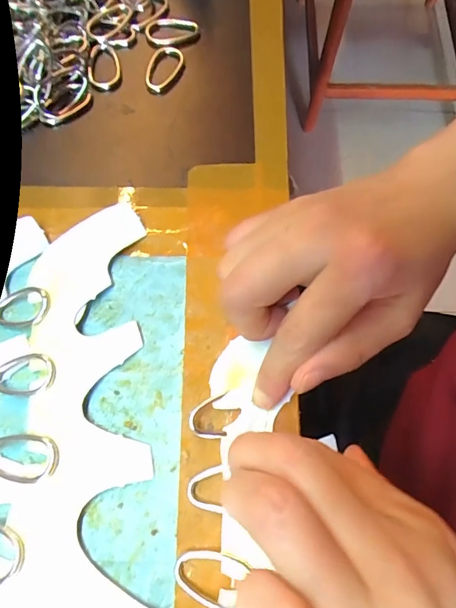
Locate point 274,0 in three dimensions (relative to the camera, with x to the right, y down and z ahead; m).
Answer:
(0.028, -0.185, 0.252)

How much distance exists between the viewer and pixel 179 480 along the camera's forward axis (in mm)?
182

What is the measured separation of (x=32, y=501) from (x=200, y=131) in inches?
8.25

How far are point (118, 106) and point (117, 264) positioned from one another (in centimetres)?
10.3

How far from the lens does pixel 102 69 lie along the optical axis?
0.832ft

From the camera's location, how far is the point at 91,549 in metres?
0.172

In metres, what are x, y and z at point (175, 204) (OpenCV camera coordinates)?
(-0.029, -0.054, 0.225)

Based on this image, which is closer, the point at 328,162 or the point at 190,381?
the point at 190,381

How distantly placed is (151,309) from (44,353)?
0.053 metres

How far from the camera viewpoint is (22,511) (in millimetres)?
174

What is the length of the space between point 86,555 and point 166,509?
0.119 ft

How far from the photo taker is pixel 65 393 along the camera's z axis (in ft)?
0.617

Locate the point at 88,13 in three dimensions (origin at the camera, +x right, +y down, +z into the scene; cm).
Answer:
(-8.9, -18.6, 26.3)

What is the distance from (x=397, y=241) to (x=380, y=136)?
129.7 cm

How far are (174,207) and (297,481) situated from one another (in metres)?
0.154

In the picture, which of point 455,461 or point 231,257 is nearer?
point 231,257

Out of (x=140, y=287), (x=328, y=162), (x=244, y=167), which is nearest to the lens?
(x=140, y=287)

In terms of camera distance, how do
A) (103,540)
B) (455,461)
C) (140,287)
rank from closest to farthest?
(103,540) → (140,287) → (455,461)

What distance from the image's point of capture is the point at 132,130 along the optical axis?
0.780 ft

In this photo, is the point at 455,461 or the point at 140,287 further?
the point at 455,461

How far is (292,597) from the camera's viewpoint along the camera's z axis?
0.106 meters

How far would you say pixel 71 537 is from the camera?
0.171 m

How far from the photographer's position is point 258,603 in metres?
0.106
